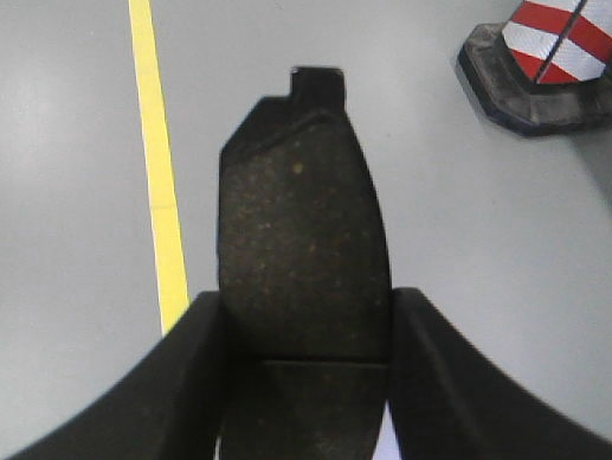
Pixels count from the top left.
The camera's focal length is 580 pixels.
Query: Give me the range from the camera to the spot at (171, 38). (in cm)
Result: 148
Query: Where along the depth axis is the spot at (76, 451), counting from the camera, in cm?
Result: 7
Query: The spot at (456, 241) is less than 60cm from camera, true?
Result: no
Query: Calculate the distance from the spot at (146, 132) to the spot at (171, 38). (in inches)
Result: 13
